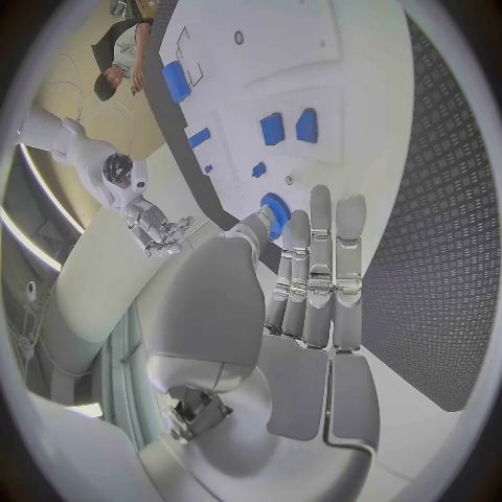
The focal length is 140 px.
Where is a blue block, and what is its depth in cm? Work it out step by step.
Position in the image: (272, 128)
Opposite edges: (270, 115), (275, 144)
Size in pixels = √((275 − 270)² + (144 − 115)²) = 29 px
True size ≈ 2.2 cm
Distance = focal length × true size ÷ size in pixels = 140 × 2.2 ÷ 29 = 10.6 cm
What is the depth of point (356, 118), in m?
0.069
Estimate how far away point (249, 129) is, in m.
0.149
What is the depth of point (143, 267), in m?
1.024
